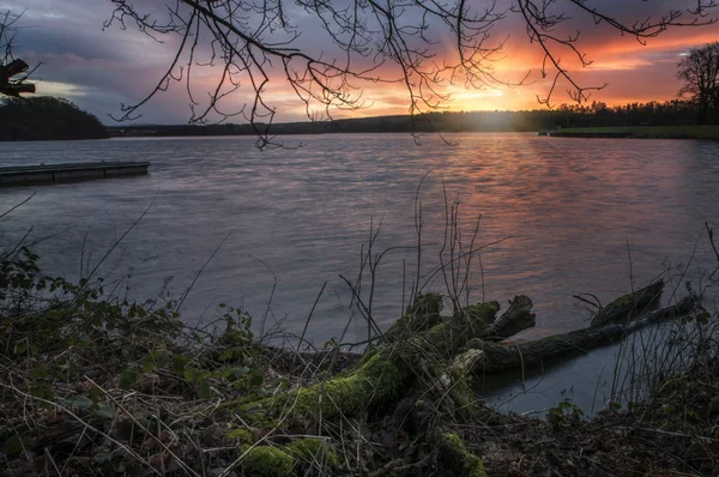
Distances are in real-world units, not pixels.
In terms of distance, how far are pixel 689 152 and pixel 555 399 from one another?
5696cm

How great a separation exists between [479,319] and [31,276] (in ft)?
15.9

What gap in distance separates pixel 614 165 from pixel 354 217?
31.5m

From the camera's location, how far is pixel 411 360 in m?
3.99

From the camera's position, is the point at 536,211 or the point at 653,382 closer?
the point at 653,382

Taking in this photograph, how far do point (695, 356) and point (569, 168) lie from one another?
44790 mm

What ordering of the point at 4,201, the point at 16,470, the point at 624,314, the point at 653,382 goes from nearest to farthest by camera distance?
the point at 16,470
the point at 653,382
the point at 624,314
the point at 4,201

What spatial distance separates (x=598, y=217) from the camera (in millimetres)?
22141

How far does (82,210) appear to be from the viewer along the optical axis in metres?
23.5

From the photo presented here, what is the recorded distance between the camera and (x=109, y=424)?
2619 mm

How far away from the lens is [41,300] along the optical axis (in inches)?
220

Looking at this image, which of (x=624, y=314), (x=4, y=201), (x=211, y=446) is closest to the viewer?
(x=211, y=446)

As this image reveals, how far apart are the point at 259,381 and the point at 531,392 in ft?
13.2

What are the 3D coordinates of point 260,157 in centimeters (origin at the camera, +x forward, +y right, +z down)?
(7712, -1395, -1142)

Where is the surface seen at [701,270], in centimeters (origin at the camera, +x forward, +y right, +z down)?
(1205, 755, 70)

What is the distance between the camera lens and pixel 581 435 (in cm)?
379

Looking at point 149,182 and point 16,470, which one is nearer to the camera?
point 16,470

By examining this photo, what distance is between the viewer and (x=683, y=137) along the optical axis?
76.8 meters

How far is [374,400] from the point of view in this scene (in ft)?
12.3

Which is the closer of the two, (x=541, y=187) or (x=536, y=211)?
(x=536, y=211)

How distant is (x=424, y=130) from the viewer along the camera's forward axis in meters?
5.52

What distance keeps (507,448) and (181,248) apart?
1454cm

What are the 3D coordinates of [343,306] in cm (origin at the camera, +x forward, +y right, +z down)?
(995, -29, 123)
